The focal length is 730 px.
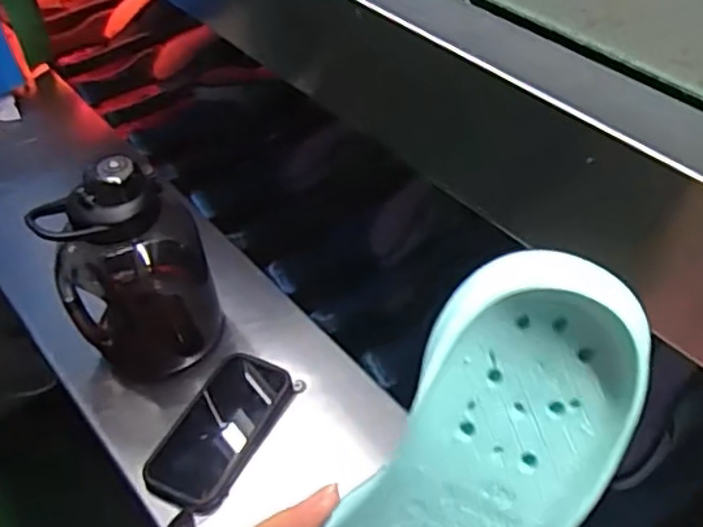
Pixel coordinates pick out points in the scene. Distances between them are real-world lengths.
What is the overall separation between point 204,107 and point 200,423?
0.563m

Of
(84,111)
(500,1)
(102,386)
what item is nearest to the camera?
(500,1)

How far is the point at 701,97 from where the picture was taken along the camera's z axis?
327 millimetres

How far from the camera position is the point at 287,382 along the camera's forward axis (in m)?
0.733

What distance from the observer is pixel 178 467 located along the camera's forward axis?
0.682 m

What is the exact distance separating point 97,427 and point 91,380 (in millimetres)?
58

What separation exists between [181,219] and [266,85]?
1.487 feet

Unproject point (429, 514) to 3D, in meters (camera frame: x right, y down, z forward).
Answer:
(0.029, 0.092, 0.267)

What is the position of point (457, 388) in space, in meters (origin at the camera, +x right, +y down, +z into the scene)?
(0.037, 0.044, 0.257)

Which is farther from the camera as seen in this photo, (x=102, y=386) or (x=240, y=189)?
(x=240, y=189)

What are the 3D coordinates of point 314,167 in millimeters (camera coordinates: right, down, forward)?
(-51, -136, 1038)

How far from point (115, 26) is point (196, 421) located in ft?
3.112

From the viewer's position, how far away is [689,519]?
2.214ft

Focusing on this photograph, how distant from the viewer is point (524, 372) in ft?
0.831

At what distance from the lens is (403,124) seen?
1.500 feet

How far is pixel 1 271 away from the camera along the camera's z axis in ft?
2.988

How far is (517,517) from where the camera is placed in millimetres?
261

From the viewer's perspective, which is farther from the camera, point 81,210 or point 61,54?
point 61,54

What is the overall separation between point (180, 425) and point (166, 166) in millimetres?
491

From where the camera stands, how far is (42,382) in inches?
57.45

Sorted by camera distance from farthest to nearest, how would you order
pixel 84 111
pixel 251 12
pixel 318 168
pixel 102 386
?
pixel 84 111, pixel 318 168, pixel 102 386, pixel 251 12

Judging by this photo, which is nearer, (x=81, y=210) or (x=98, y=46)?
(x=81, y=210)

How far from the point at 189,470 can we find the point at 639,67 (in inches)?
20.59
